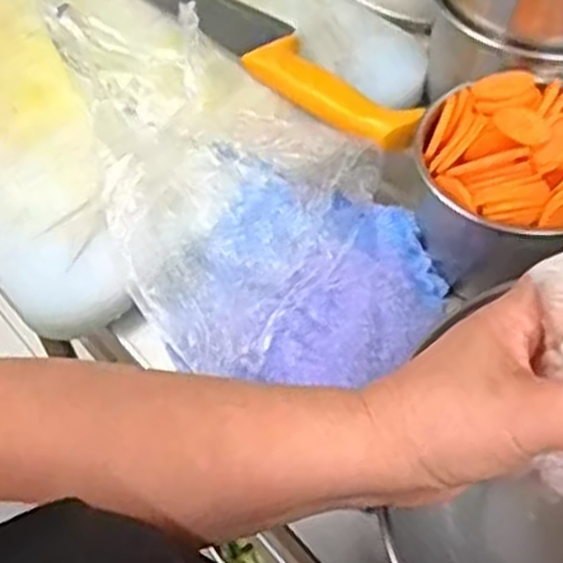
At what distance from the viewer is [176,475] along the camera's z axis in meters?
0.331

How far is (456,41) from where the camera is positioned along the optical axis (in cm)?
58.5

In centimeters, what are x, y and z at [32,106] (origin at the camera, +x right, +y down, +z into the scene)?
(-18.0, -12.7, 62.5)

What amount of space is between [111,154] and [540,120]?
26.7 cm

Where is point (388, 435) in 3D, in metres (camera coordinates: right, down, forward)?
(0.041, 0.059, 0.339)

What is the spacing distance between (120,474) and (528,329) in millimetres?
171

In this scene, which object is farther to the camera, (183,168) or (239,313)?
(183,168)

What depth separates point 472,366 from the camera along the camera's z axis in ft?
1.150

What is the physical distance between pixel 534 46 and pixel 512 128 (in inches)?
3.17

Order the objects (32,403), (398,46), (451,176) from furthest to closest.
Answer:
(398,46)
(451,176)
(32,403)

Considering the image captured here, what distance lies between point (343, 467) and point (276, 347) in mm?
157

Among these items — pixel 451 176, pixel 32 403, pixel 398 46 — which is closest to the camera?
pixel 32 403

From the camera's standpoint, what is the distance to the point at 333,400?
35.9cm

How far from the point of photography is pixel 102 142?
58.9cm

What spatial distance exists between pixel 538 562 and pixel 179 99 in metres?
0.360

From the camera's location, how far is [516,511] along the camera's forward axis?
46.3 centimetres

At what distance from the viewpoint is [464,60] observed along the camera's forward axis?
0.579 metres

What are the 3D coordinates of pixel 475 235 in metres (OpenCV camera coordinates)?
(0.117, -0.028, 0.540)

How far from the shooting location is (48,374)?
34.4 cm

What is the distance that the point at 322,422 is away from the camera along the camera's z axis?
34.6 centimetres

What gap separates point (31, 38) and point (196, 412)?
442 millimetres

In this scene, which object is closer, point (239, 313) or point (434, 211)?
point (239, 313)

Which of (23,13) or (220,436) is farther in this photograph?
(23,13)
